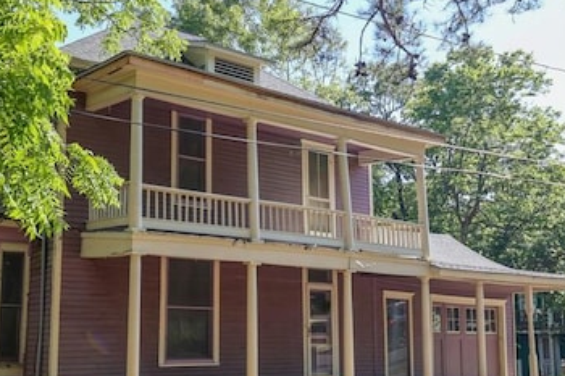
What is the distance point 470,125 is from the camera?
2917cm

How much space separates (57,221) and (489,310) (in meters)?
14.3

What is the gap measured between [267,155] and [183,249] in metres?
4.26

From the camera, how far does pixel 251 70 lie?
50.1 ft

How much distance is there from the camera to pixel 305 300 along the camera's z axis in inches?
580

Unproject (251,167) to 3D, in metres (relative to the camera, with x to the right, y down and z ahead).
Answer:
(-0.60, -0.39, 12.74)

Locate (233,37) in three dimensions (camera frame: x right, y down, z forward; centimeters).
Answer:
(-218, -651, 2983)

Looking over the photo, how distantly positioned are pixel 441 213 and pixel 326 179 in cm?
1619

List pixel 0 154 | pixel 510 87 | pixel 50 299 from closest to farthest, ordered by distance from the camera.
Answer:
1. pixel 0 154
2. pixel 50 299
3. pixel 510 87

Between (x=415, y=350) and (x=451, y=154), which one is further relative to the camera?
(x=451, y=154)

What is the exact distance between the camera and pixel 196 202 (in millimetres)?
12482

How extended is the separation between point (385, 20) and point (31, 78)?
13.6 ft

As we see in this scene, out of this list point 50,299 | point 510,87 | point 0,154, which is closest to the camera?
point 0,154

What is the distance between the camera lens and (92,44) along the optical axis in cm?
1413

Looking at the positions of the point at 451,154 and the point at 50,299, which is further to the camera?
the point at 451,154

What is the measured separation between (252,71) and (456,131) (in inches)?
630

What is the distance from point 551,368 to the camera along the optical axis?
25.3m

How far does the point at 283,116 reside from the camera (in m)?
13.5

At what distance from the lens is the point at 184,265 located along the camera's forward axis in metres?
13.0

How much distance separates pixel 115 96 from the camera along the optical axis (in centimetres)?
1160

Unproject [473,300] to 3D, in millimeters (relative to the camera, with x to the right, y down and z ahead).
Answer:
(4985, 2980, 18122)

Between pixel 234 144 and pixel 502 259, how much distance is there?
16.8 meters

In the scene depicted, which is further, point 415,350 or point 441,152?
point 441,152
